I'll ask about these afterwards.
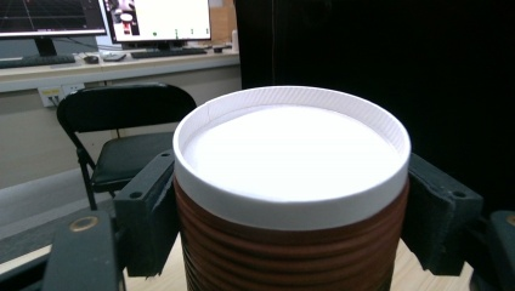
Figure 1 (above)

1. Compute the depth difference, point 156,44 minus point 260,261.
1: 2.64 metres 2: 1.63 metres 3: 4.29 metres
2
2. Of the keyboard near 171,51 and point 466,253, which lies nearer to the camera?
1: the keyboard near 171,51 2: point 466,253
2
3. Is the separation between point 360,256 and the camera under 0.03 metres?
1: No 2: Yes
1
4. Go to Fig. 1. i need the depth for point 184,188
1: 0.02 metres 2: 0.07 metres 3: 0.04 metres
2
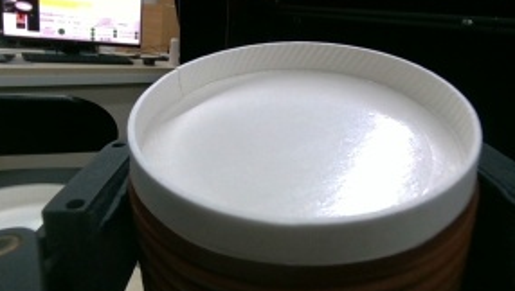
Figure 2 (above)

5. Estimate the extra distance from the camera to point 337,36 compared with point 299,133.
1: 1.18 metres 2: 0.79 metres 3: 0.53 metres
1
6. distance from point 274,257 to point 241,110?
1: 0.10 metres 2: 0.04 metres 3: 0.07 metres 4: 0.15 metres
2
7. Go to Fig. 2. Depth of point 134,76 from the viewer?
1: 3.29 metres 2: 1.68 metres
2
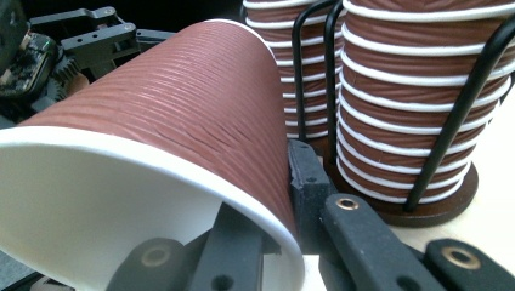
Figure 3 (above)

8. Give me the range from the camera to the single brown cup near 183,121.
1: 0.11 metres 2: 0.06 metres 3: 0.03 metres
2
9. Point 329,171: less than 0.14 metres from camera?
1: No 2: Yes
1
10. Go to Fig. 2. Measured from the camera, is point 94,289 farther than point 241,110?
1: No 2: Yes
1
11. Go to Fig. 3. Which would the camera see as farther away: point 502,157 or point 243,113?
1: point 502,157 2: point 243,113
1
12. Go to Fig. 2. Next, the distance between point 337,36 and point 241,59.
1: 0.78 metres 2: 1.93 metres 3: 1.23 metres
3
